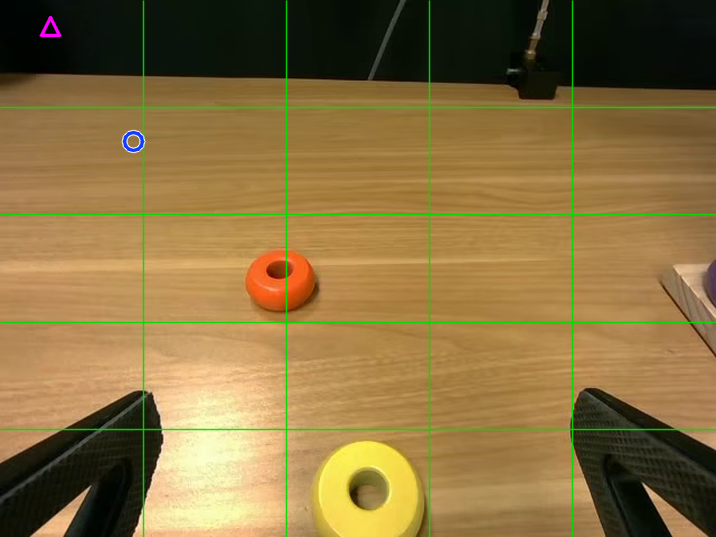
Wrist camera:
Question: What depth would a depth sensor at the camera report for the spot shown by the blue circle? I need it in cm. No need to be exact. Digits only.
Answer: 42

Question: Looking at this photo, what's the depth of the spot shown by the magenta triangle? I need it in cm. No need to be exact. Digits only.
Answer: 52

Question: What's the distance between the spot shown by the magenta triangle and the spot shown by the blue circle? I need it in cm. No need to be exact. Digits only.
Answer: 25

